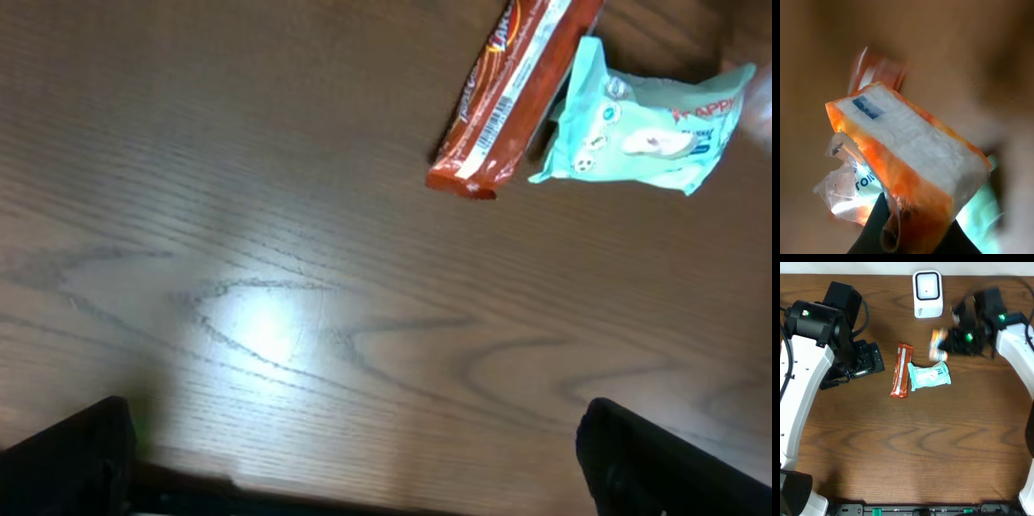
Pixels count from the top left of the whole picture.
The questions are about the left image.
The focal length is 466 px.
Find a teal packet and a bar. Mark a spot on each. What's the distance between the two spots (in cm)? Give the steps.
Teal packet: pixel (640, 128), depth ≈ 25.9 cm
Bar: pixel (510, 93), depth ≈ 26.3 cm
Difference in the image plane ≈ 7.4 cm
Depth difference = 26.3 - 25.9 = 0.4 cm
Straight-line distance = sqrt(difference in the image plane^2 + depth difference^2) = sqrt(7.4^2 + 0.4^2) = 7.4 cm
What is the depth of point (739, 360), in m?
0.392
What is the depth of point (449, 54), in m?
0.273
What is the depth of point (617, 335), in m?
0.368
